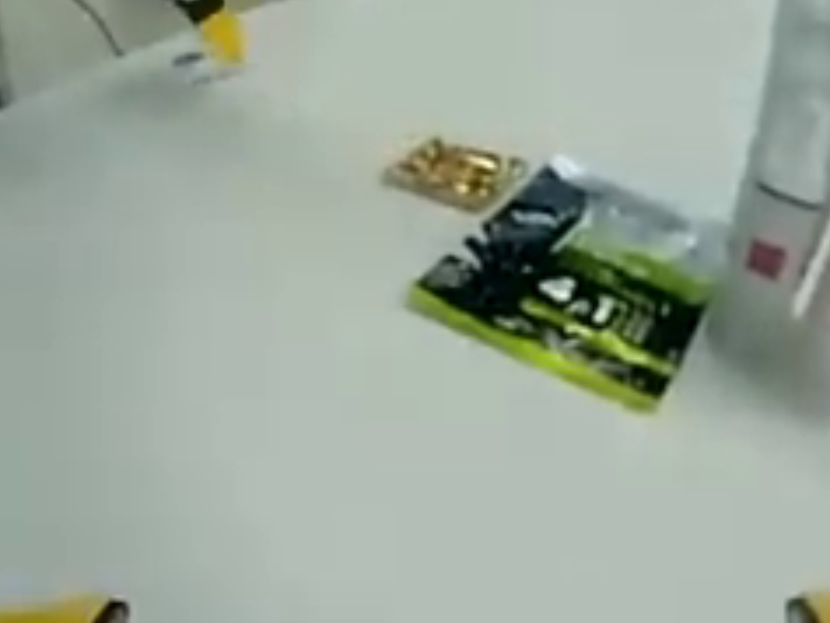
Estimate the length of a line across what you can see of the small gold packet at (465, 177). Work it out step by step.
True size ≈ 6.8 cm
Opposite edges: (396, 160), (508, 188)
Size in the image = √((508 - 396)² + (188 - 160)²) = 115 px
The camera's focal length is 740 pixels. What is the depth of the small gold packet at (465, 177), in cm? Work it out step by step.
Depth = focal length × true size / size in the image = 740 × 6.8 / 115 = 43.8 cm
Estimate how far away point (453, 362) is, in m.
0.306
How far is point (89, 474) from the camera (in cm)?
24.2
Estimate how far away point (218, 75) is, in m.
0.521
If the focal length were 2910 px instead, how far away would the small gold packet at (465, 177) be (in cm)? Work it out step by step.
Depth = focal length × true size / size in the image = 2910 × 6.8 / 115 = 172.1 cm
